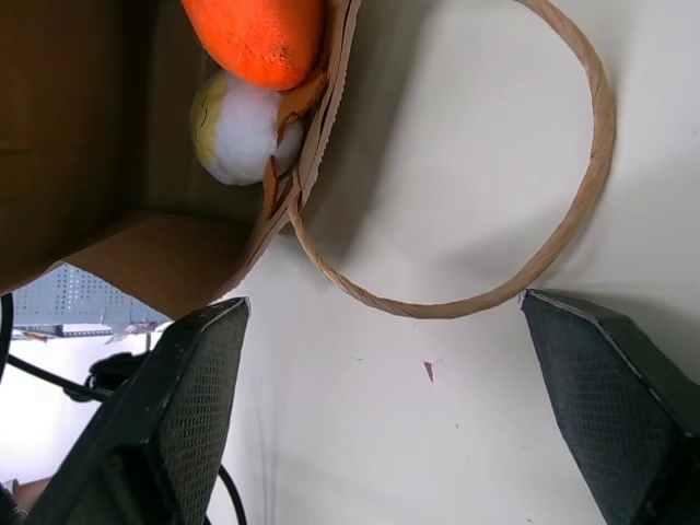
| measured depth of pixel (653,251) | 8.7 cm. |
| depth gap the egg located at (242,126) vs the carrot located at (257,39) | 4.0 cm. |
| sensor-to-pixel (578,466) distance | 8.1 cm. |
| depth at pixel (579,413) | 7.8 cm. |
| pixel (611,25) distance to camera | 9.3 cm. |
| straight-line distance pixel (209,411) to the carrot located at (257,39) | 11.7 cm. |
